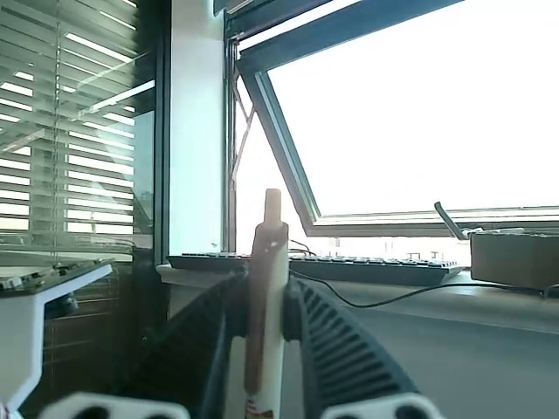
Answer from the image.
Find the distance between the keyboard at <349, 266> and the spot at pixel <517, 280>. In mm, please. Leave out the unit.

170

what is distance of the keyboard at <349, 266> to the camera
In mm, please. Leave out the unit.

460

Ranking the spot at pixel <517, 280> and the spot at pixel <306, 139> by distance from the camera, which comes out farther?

spot at pixel <306, 139>

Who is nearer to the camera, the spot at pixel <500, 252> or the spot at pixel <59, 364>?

spot at pixel <500, 252>

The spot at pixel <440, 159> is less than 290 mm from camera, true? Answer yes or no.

no

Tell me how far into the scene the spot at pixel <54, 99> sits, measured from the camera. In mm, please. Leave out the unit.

640

